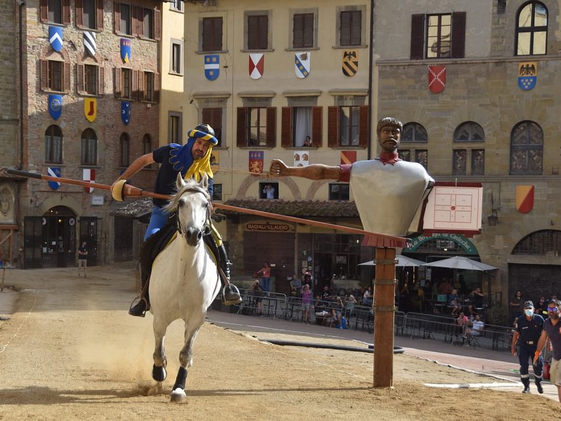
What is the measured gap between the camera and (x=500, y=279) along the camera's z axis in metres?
35.9

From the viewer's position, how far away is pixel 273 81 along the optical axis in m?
40.1

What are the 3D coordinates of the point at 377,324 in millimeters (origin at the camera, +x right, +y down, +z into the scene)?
(1374, 1621, 13194)

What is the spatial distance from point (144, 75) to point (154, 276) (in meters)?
38.8

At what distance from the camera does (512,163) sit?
36334 millimetres

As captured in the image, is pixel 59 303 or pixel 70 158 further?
pixel 70 158

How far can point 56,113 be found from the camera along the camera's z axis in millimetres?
45856

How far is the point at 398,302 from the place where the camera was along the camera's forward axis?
34214 mm

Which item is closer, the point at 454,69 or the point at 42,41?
the point at 454,69

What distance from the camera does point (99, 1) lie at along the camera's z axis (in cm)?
4739

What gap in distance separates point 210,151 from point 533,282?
25318 millimetres

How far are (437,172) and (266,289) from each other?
8.31 m

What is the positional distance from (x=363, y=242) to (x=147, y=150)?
38.2 m

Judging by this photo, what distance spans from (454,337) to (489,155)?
9685 millimetres

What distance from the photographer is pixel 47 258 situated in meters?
45.8

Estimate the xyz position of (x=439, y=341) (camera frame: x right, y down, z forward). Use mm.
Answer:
(5082, 4187, 29573)

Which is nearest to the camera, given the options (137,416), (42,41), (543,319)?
(137,416)

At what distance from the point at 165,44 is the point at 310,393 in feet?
134

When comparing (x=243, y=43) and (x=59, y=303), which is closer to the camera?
(x=59, y=303)

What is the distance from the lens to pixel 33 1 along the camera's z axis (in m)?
45.0

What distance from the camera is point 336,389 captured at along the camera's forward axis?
13.0 m

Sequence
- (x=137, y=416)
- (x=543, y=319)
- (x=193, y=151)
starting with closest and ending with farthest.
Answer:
(x=137, y=416) → (x=193, y=151) → (x=543, y=319)

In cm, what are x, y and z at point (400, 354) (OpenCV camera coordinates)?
(265, 318, 2048)
